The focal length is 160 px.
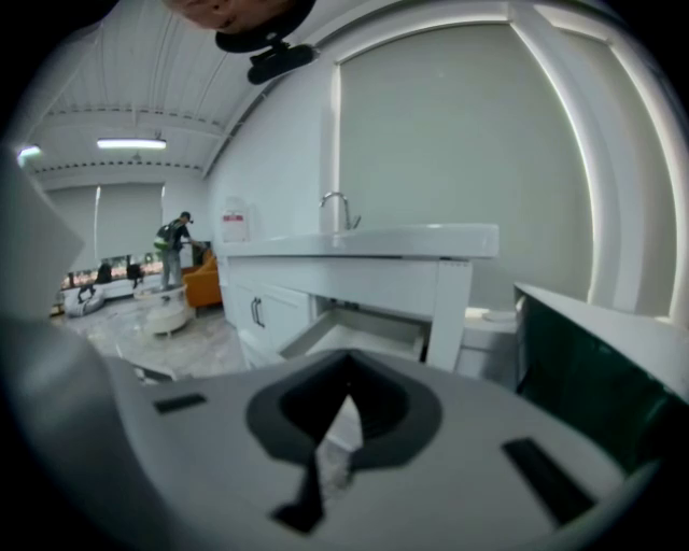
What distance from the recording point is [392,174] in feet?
2.751

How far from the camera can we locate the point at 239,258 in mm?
626

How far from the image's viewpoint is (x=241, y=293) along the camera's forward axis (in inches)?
26.66

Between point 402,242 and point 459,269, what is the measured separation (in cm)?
9.7

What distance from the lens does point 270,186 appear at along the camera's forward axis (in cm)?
125.5

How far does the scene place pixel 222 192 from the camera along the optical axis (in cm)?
215.3

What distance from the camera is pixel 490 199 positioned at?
58.8 centimetres

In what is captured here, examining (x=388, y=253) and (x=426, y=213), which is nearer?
(x=388, y=253)

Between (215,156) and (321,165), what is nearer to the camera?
(321,165)

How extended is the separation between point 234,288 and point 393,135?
1254mm

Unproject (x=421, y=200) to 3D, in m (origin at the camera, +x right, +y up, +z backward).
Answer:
(0.388, 0.389, -0.779)

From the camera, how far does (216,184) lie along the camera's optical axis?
2.371 m

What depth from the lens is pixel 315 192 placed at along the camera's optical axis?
96.3cm

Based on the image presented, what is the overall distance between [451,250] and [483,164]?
798 mm

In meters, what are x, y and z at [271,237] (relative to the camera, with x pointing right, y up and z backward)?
(-0.668, 0.318, -1.320)

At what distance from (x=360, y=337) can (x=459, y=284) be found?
11.10 inches
